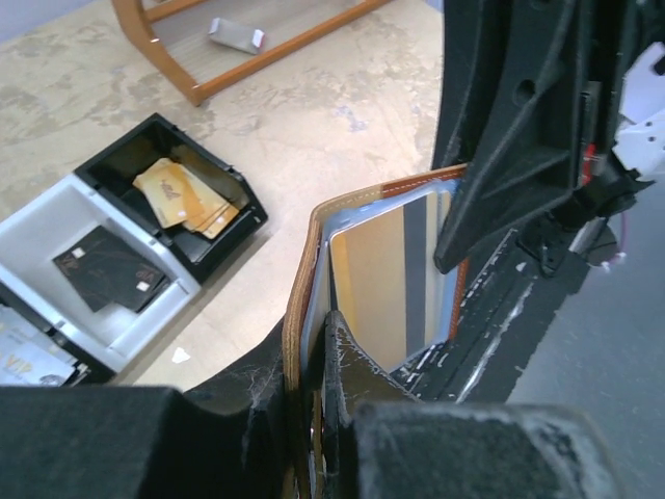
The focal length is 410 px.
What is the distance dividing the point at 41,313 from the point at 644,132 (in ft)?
2.196

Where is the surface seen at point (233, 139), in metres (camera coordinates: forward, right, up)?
(0.585, -0.151, 0.164)

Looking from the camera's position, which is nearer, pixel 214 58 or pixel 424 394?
pixel 424 394

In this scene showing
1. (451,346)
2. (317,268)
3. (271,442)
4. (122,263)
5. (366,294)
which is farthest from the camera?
(451,346)

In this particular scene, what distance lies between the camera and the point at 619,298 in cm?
58.6

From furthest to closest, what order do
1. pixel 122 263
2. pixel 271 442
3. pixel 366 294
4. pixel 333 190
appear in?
pixel 333 190
pixel 122 263
pixel 366 294
pixel 271 442

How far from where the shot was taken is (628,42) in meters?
0.162

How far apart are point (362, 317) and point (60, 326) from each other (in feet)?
1.112

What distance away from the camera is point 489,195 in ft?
0.590

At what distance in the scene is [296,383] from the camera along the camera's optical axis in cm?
10.0

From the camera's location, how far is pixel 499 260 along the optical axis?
580 millimetres

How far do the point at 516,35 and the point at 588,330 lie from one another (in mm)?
522

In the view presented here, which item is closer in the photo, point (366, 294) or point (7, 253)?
point (366, 294)

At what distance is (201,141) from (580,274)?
0.583m

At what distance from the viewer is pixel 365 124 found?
64.0cm

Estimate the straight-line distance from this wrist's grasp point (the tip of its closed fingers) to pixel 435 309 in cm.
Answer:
8.0

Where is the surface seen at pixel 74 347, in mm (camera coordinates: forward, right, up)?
(375, -247, -89)

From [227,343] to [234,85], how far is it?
397 mm

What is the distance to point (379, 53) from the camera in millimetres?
712

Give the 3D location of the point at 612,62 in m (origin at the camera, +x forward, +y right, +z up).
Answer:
(0.167, 0.115, 0.079)

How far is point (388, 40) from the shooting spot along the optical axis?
72.9cm

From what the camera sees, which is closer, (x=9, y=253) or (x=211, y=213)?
(x=9, y=253)

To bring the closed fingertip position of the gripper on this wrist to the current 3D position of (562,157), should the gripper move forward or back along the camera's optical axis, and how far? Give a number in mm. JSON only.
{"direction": "forward", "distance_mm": 35}

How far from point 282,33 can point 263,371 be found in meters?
0.725

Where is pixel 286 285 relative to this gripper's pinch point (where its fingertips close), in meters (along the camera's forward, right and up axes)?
(0.363, -0.057, -0.016)

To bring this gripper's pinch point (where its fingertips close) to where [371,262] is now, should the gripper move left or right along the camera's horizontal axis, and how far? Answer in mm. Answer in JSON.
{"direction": "right", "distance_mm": 21}

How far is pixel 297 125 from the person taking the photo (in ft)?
2.018
